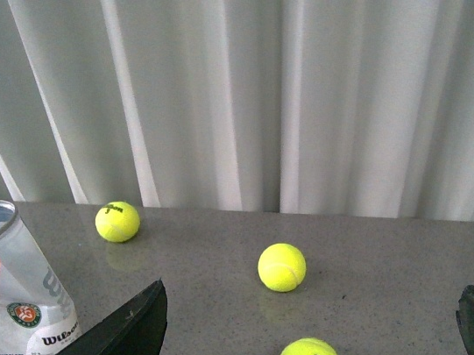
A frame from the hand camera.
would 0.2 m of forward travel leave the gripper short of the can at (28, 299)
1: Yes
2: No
2
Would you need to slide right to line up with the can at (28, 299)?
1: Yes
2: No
2
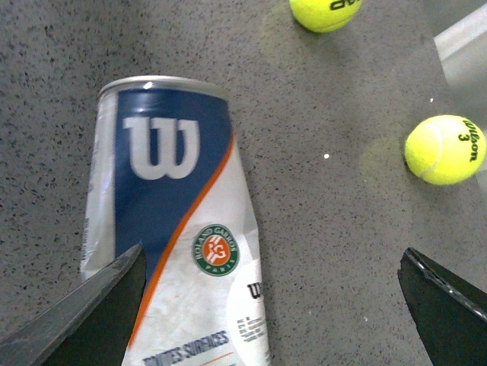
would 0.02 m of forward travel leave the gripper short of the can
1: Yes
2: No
1
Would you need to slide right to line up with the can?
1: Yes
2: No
2
